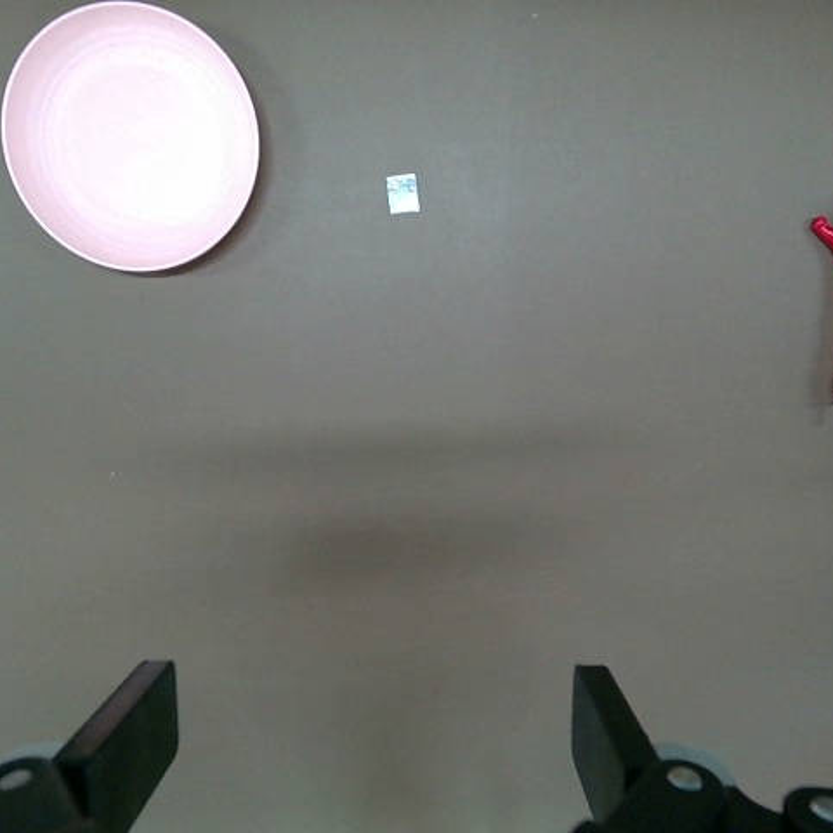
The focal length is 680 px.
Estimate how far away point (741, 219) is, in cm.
55.9
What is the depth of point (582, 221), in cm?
55.8
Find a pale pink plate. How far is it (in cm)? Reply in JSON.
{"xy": [131, 143], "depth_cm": 53.5}
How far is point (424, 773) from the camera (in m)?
0.651
